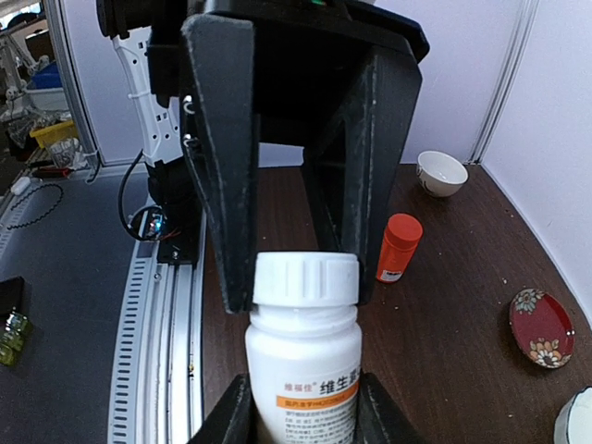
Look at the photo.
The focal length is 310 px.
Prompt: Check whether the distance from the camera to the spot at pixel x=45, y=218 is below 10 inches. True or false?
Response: False

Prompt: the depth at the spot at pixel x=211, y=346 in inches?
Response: 15.4 inches

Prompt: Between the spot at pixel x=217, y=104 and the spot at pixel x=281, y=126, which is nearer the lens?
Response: The spot at pixel x=217, y=104

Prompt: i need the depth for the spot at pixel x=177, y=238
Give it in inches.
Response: 19.8 inches

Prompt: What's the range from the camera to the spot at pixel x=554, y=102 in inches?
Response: 20.1 inches

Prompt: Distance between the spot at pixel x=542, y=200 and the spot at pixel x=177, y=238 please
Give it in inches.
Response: 30.9 inches

